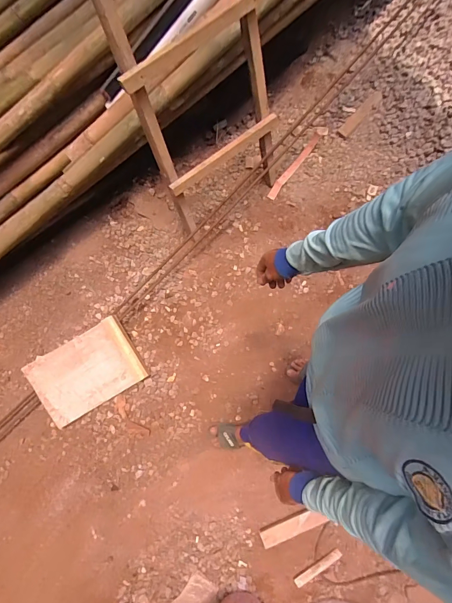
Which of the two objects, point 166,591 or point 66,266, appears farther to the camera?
point 66,266

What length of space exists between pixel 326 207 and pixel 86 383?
1283mm

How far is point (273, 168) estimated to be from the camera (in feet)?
5.029

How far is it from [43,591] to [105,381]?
0.895 meters

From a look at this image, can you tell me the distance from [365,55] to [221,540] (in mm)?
2010

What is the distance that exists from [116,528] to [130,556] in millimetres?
123

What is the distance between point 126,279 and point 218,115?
822 millimetres

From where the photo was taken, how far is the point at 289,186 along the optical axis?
5.115 ft

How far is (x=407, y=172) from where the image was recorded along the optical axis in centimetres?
146.6

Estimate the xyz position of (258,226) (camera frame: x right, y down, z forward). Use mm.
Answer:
(145, -318, 1562)

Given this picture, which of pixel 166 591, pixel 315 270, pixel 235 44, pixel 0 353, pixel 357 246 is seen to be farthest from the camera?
pixel 0 353

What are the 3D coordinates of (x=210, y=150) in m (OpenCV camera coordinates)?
(-0.069, -0.675, 1.653)

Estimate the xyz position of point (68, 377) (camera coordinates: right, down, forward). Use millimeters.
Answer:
(-680, 335, 1459)

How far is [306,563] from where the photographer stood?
1226 mm

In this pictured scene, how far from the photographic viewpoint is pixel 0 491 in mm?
1440

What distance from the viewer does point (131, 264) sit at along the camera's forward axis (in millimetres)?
1616

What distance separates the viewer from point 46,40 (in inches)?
45.83

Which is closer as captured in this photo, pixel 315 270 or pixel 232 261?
pixel 315 270

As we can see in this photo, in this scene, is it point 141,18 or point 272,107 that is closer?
point 141,18

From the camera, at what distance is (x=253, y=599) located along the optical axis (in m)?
1.227

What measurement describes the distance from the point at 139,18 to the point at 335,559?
6.592 feet

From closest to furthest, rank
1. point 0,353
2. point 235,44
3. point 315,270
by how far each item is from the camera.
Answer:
point 315,270 → point 235,44 → point 0,353

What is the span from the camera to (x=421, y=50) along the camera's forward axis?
141.3cm
